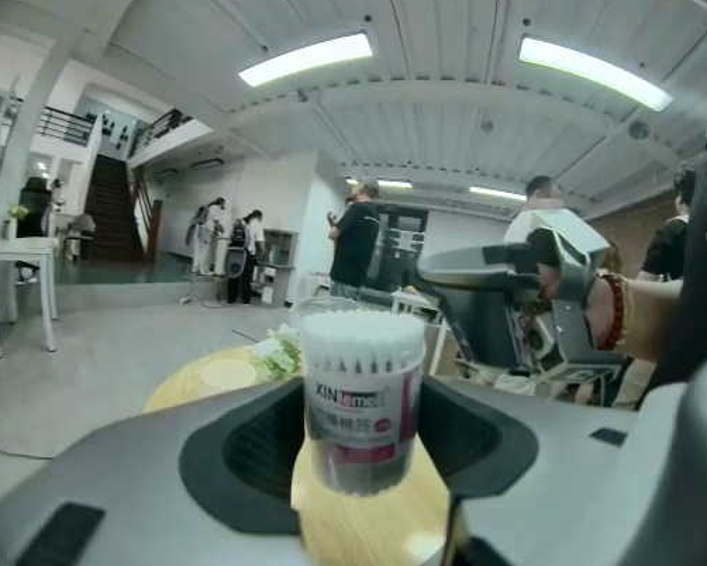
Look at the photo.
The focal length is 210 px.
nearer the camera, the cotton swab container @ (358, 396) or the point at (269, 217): The cotton swab container @ (358, 396)
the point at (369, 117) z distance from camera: 7.6 feet
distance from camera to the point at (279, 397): 0.2 feet
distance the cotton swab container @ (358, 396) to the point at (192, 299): 12.1 feet
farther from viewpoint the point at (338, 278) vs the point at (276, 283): The point at (276, 283)
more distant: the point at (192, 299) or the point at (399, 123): The point at (192, 299)
